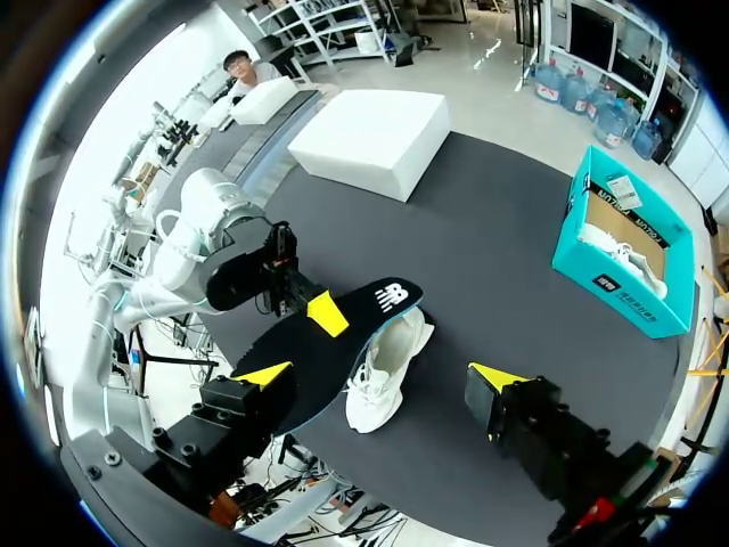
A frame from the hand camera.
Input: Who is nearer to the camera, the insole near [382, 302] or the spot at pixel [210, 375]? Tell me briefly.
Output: The insole near [382, 302], it seems.
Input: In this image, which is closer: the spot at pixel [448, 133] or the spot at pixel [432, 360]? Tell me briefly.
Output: The spot at pixel [432, 360], it seems.
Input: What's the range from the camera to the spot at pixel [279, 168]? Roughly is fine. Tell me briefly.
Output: It's roughly 798mm from the lens.
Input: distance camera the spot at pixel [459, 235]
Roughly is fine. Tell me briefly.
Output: Somewhere near 524mm.
